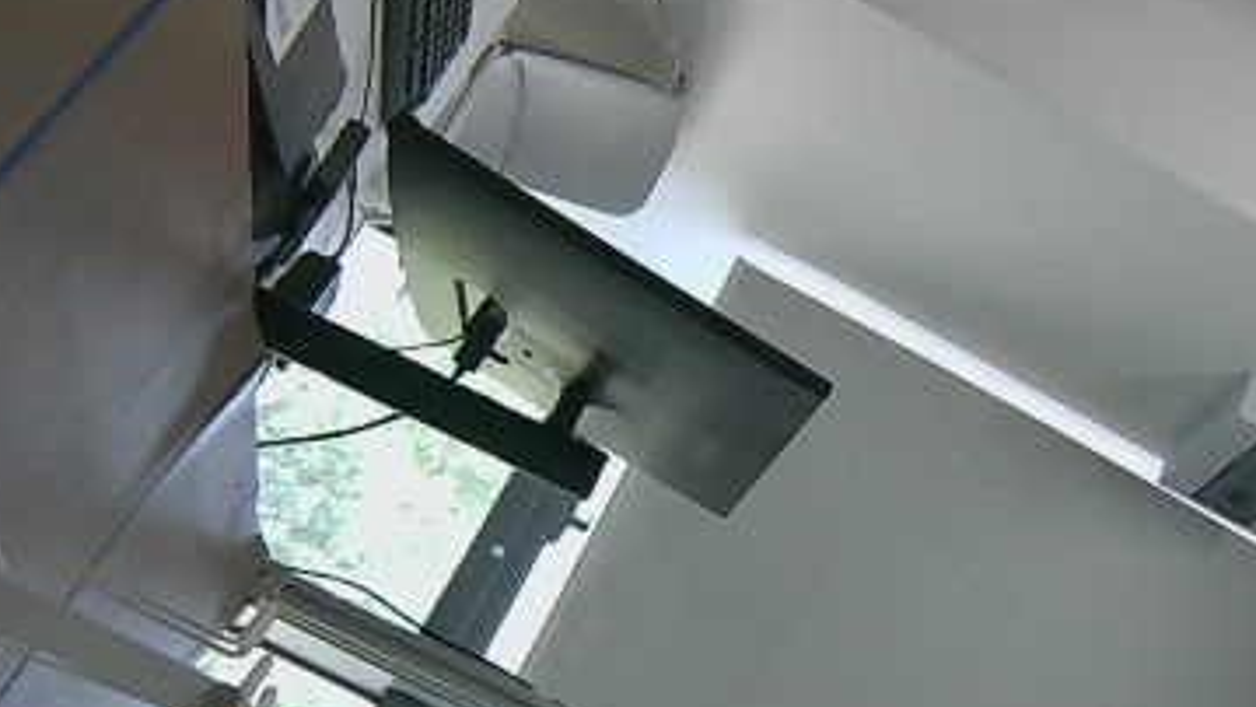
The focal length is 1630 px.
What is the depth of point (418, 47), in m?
1.39
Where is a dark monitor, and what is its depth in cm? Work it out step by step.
Pixel: (680, 393)
Endpoints: (394, 215), (773, 453)
Apparent size = sqrt((773 - 394)**2 + (453 - 215)**2) = 448 px
Physical size ~ 31.3 cm
Depth = focal length * physical size / apparent size = 1630 * 31.3 / 448 = 113.9 cm
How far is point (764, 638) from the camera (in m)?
2.74
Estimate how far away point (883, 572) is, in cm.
282.5
